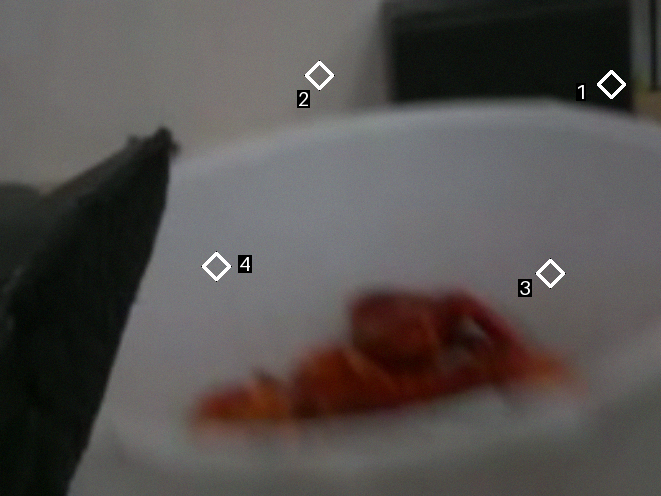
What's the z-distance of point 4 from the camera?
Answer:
Roughly 34.8 cm.
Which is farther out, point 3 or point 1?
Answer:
Farther: point 1
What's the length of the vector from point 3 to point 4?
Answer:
They're about 14.5 cm apart.
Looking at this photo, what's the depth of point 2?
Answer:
About 76.1 cm.
